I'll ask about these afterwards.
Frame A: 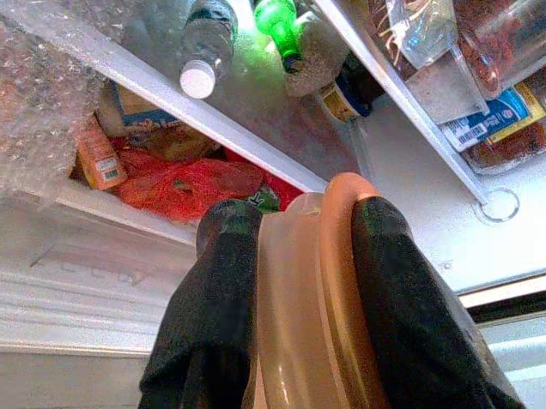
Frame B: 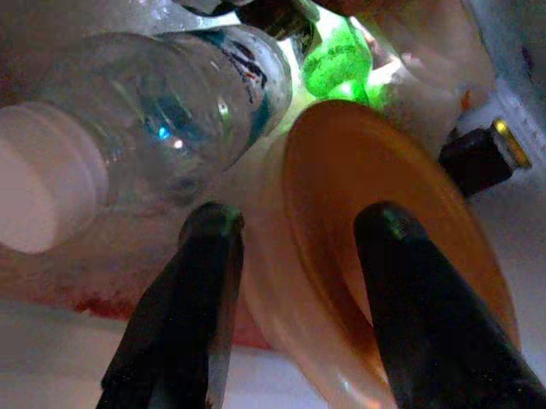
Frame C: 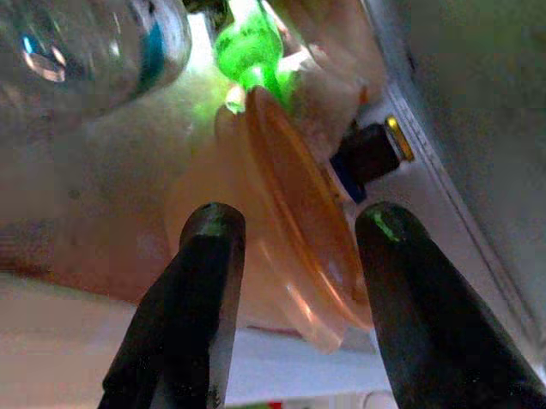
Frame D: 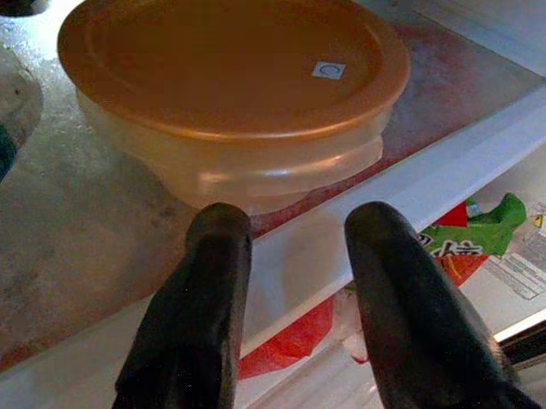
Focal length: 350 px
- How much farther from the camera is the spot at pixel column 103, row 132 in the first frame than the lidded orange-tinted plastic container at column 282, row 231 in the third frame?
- 13.1 inches
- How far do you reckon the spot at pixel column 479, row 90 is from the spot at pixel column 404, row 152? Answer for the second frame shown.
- 8.1 inches
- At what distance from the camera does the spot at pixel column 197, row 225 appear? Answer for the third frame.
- 3.4 inches
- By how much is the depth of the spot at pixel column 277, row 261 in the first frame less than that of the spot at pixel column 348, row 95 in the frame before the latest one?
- 10.7 inches
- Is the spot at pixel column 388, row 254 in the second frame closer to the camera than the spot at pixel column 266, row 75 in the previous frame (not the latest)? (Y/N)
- Y
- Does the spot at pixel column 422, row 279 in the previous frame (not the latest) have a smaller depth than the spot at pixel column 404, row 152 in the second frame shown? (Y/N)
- Y
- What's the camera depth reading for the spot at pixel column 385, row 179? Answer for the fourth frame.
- 6.5 inches
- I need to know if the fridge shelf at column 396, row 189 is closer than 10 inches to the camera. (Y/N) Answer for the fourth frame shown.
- Y
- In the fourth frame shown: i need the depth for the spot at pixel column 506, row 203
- 13.2 inches
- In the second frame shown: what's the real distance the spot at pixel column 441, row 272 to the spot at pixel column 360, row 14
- 9.5 inches
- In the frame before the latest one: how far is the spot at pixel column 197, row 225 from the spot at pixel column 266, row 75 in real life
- 10.5 inches
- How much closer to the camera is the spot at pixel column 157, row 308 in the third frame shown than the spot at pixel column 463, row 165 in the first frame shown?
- 13.1 inches
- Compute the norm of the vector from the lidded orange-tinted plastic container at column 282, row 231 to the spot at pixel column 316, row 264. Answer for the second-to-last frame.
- 0.8 inches
